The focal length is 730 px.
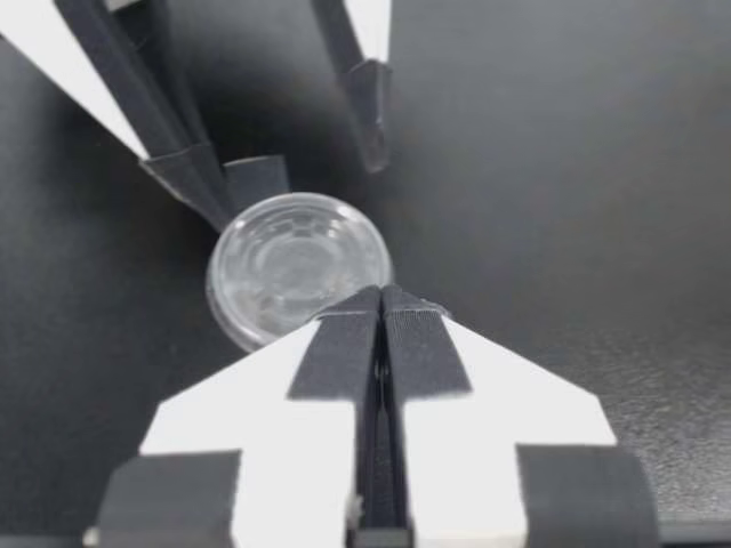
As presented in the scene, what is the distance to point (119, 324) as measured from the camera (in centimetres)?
19.8

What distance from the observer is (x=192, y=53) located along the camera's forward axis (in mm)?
235

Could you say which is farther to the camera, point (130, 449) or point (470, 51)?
point (470, 51)

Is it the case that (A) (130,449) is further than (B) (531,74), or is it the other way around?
(B) (531,74)

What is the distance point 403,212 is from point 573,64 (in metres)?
0.085

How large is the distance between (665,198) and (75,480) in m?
0.188

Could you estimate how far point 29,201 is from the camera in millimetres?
210

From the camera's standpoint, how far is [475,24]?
0.254 metres

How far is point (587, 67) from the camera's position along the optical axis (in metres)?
0.250

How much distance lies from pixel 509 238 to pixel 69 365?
0.129 metres

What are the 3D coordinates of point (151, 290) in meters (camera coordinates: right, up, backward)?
(-0.066, -0.006, -0.203)

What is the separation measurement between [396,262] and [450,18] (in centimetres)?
9.7

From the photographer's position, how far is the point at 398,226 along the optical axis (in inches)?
8.53

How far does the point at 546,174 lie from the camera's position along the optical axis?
23.0cm

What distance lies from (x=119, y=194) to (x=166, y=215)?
1.6 centimetres

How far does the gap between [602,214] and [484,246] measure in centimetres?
4.0

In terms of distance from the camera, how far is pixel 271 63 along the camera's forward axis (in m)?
0.236

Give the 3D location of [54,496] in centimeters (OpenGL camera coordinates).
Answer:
(-8.2, -5.6, -17.9)

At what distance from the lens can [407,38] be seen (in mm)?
247

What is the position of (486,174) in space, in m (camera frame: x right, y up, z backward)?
(0.030, 0.030, -0.228)
